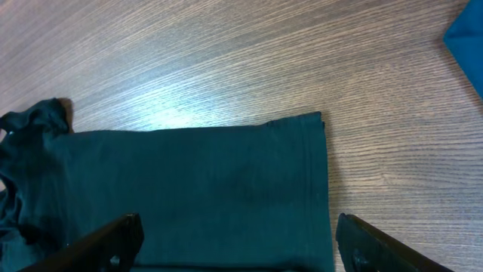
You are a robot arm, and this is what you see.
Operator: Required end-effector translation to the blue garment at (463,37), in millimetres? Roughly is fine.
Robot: 153 millimetres right, 63 millimetres up, 108 millimetres forward
